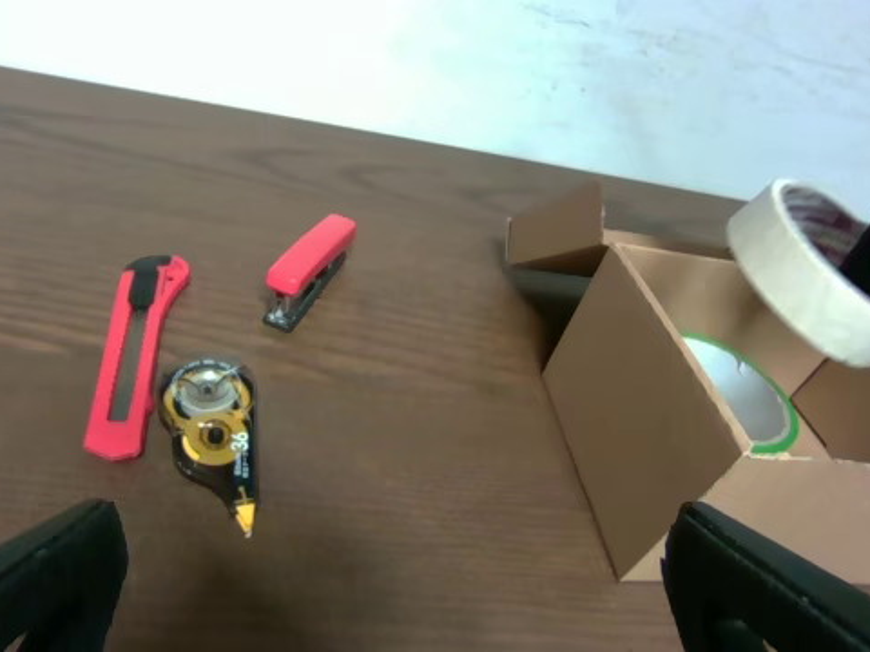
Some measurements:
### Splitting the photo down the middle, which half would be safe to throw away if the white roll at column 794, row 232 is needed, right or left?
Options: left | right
left

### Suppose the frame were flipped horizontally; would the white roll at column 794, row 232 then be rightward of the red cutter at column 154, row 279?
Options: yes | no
no

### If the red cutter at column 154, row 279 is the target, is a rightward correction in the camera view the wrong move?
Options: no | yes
yes

